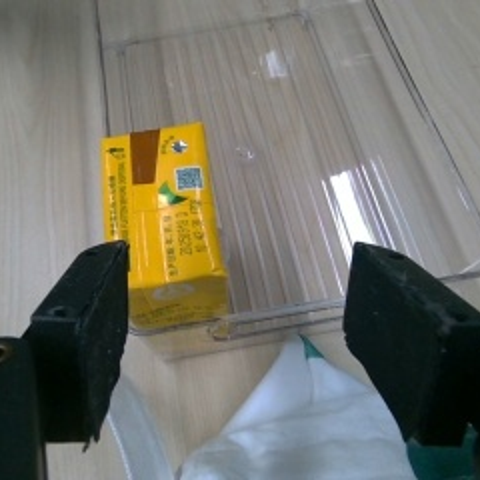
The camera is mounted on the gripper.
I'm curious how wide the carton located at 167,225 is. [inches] 1.5 in
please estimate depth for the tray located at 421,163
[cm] Around 28.2 cm.
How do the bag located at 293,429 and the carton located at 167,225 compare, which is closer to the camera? I'd say the carton.
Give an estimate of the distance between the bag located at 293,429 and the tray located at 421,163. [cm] roughly 19.4 cm
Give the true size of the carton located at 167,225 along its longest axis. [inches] Best guess, 3.0 in.
